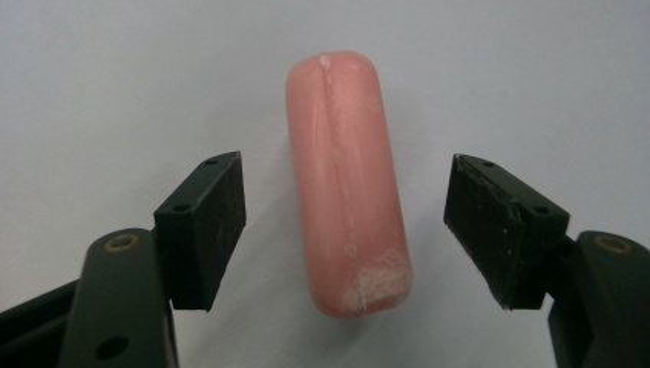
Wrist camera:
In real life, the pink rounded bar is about 3.0 inches long.
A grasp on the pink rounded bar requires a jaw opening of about 1.1 inches.
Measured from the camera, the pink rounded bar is 3.5 inches away.
